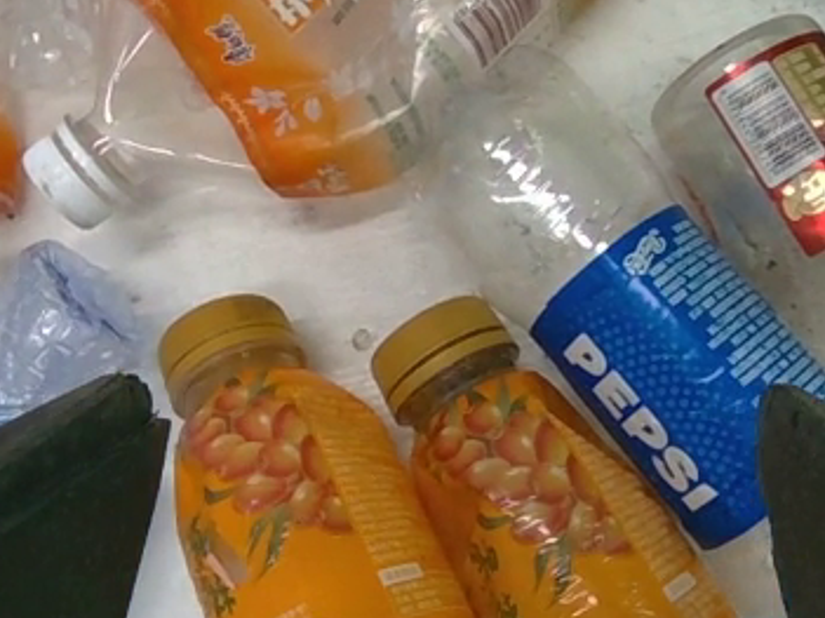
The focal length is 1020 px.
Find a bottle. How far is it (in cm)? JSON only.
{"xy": [605, 614], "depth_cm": 23.7}
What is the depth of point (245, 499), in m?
0.24
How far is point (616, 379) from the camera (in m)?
0.26
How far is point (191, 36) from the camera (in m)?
0.30
